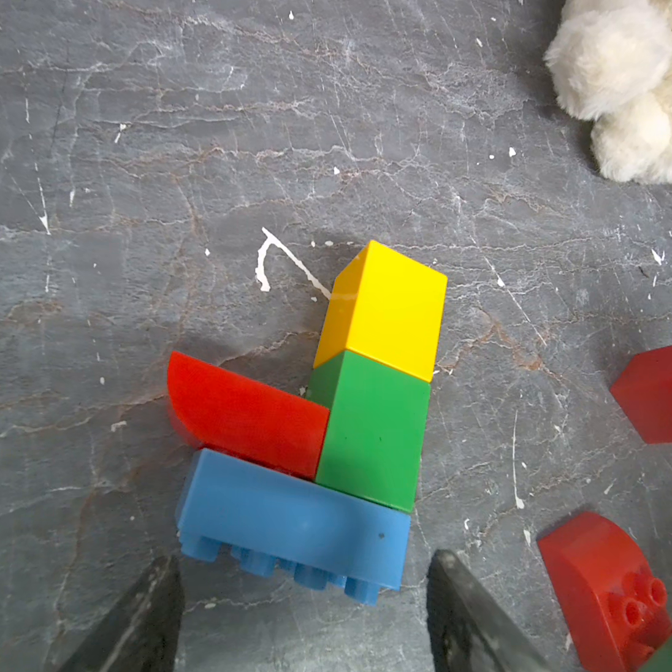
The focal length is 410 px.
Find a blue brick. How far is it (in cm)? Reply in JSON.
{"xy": [278, 514], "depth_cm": 11.0}
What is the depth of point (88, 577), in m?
0.118
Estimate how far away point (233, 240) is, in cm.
15.8
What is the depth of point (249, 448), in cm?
11.1
